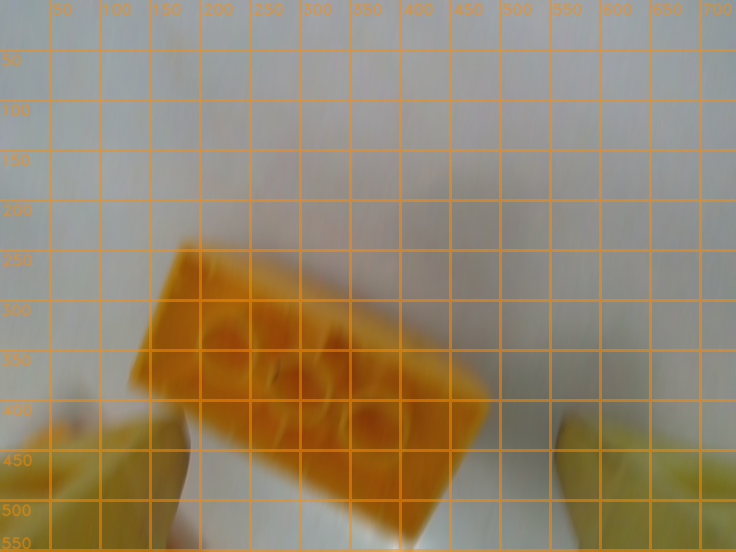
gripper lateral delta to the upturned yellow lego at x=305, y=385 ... 1.3 cm left
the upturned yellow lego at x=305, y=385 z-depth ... 8.7 cm
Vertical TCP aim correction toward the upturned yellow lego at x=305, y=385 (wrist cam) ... up
